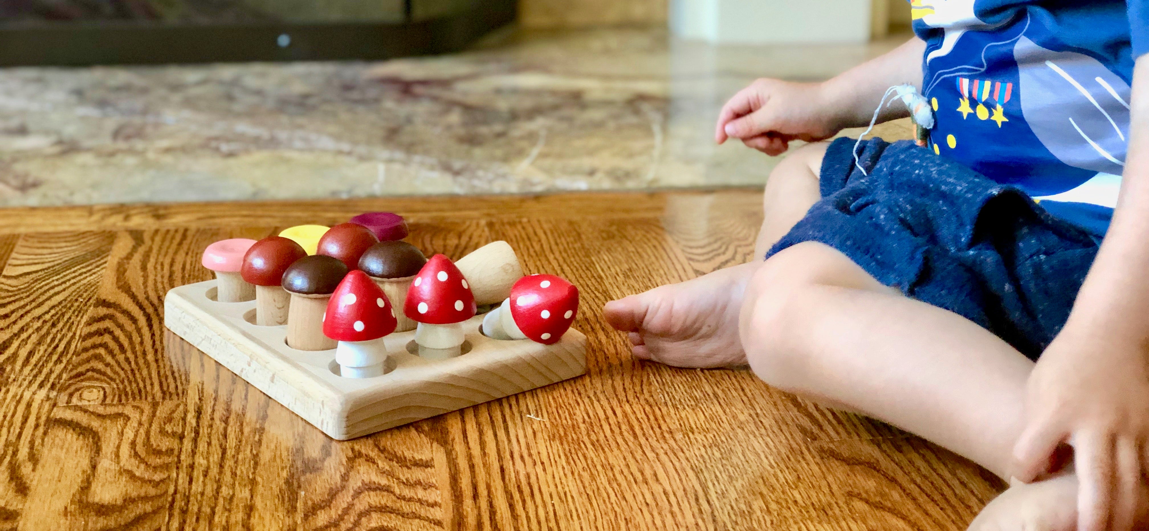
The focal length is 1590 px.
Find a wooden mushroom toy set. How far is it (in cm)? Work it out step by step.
Position in the image: (378, 322)
Edge pixels: (164, 305), (585, 340)
Size in the image = sqrt((585 - 164)**2 + (340 - 305)**2) = 422 px
Real size ~ 23.6 cm
Distance from the camera = focal length * real size / size in the image = 1590 * 23.6 / 422 = 88.9 cm
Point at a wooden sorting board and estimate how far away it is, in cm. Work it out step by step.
Position in the image: (367, 393)
Edge pixels: (167, 325), (580, 373)
Size in the image = sqrt((580 - 167)**2 + (373 - 325)**2) = 416 px
Real size ~ 23.0 cm
Distance from the camera = focal length * real size / size in the image = 1590 * 23.0 / 416 = 87.9 cm
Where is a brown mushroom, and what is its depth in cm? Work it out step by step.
Position in the image: (310, 299)
Edge pixels: (303, 349), (317, 255)
Size in the image = sqrt((317 - 303)**2 + (349 - 255)**2) = 95 px
Real size ~ 5.3 cm
Distance from the camera = focal length * real size / size in the image = 1590 * 5.3 / 95 = 88.7 cm
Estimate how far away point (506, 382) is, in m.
0.894
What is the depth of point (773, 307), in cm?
82.5
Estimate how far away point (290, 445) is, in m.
0.840
